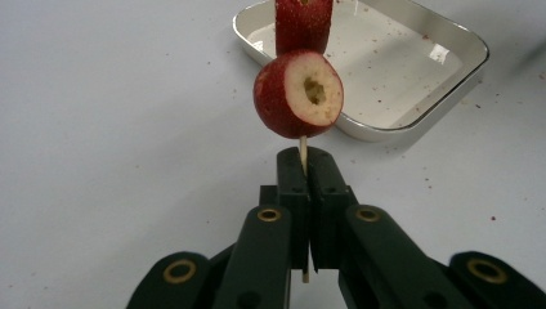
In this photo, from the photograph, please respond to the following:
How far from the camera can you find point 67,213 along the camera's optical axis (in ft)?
0.43

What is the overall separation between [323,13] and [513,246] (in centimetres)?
14.5

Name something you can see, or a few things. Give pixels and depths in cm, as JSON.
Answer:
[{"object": "thin wooden skewer", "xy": [303, 155], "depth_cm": 9.1}]

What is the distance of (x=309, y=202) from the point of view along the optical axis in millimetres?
79

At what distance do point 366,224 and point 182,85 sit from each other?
159 millimetres

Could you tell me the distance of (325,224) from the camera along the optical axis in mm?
74

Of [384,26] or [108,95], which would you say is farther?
[384,26]

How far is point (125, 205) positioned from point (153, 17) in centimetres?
17.0

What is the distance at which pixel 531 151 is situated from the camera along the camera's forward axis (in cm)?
17.3

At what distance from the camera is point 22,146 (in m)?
0.15

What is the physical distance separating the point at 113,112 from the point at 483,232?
8.49 inches

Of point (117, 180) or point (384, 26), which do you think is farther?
point (384, 26)

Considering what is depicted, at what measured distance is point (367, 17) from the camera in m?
0.25

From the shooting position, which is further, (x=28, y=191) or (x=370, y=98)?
(x=370, y=98)

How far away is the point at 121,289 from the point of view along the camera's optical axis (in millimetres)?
115

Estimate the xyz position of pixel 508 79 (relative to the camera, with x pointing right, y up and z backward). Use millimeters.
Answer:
(183, 58, -214)

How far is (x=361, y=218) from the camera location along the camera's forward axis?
6.7cm

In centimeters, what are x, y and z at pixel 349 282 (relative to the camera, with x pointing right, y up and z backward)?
(1.9, -3.2, -6.9)
